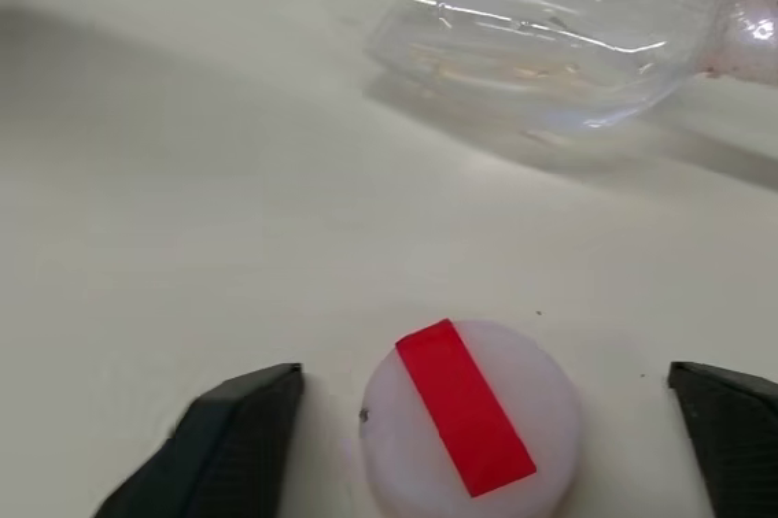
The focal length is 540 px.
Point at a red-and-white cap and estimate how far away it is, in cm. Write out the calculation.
Location: (467, 432)
Edges: (361, 439), (579, 439)
Apparent span = 579 - 361 = 218 px
Real span ≈ 3.5 cm
Distance = focal length × real span / apparent span = 540 × 3.5 / 218 = 8.7 cm
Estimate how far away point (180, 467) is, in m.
0.063
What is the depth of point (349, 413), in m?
0.098
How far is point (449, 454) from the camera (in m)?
0.080
